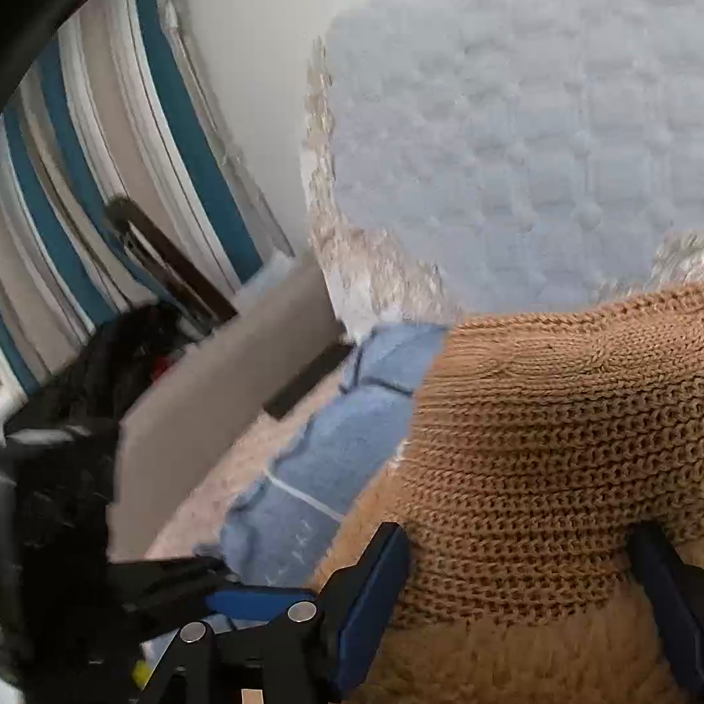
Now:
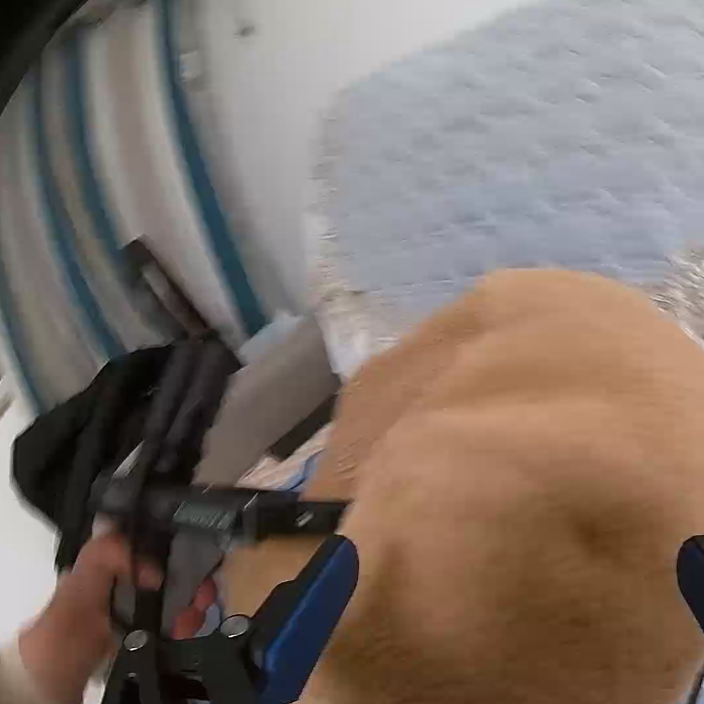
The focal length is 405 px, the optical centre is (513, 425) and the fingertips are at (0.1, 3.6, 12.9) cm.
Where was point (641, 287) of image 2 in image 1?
[696, 235]
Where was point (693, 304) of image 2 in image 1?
out of view
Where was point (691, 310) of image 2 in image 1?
out of view
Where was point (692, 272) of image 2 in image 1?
out of view
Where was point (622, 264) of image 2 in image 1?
[675, 210]
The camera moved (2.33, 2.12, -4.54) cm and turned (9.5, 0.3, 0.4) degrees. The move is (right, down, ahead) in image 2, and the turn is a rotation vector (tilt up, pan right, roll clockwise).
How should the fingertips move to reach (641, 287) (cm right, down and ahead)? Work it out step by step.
In image 1: (696, 235)
Lens distortion: too large to triangulate
Estimated depth ≈ 31.6 cm
Right of the camera ≈ 10.8 cm
Down from the camera ≈ -11.7 cm
From the fingertips = (right, down, depth) − fingertips = (10.8, -11.7, 31.6) − (0.1, 3.6, 12.9) = (10.7, -15.3, 18.7) cm
Between the fingers? no
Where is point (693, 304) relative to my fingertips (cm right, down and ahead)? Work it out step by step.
In image 1: out of view, so can't triangulate
Estimated depth ≈ 30.3 cm
Right of the camera ≈ 15.0 cm
Down from the camera ≈ -10.1 cm
From the fingertips = (right, down, depth) − fingertips = (15.0, -10.1, 30.3) − (0.1, 3.6, 12.9) = (14.9, -13.7, 17.4) cm
Between the fingers? no
